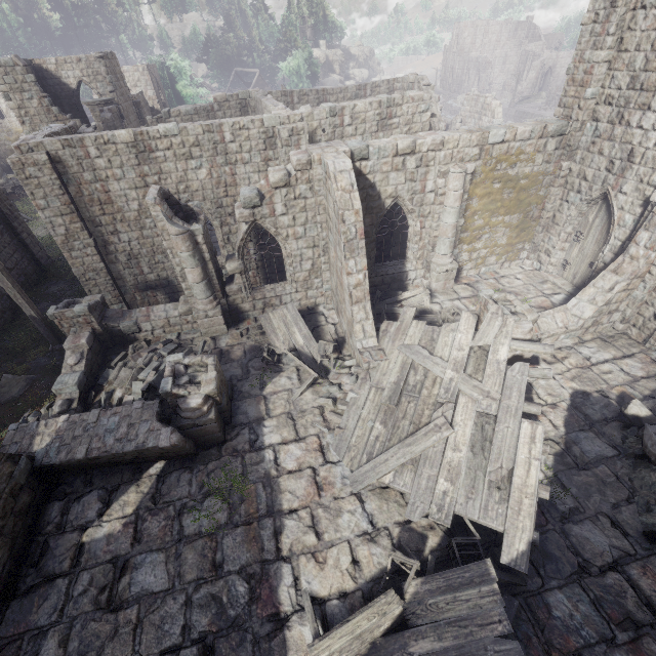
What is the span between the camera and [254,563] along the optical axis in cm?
730

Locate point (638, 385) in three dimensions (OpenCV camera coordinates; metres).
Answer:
(9.65, 1.80, 10.20)

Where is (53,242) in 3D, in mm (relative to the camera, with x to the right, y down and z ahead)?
(-20911, -6528, 25016)

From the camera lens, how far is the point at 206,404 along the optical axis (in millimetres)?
8969

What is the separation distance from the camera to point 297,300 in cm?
1417

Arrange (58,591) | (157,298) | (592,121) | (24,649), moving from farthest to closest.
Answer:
(157,298)
(592,121)
(58,591)
(24,649)

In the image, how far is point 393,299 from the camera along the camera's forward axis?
45.8 ft

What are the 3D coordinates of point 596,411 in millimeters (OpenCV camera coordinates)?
(7853, 2447, 9609)

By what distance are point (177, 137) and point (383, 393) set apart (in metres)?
12.3

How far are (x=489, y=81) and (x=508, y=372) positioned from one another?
8822 cm

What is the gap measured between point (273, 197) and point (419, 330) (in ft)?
22.0

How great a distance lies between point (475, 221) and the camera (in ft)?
45.2

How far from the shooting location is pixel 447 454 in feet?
26.5

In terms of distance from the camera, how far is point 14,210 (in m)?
18.8

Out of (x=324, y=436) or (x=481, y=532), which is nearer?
(x=481, y=532)

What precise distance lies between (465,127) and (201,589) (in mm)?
15613

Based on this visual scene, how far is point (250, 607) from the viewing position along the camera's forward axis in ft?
22.0

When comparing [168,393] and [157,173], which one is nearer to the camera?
[168,393]

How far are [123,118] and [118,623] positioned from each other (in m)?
28.3

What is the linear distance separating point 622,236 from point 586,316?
3.13 metres

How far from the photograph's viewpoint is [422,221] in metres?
13.2

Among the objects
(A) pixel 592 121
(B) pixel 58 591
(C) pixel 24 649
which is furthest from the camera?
(A) pixel 592 121

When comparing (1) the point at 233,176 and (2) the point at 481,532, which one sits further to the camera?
(1) the point at 233,176
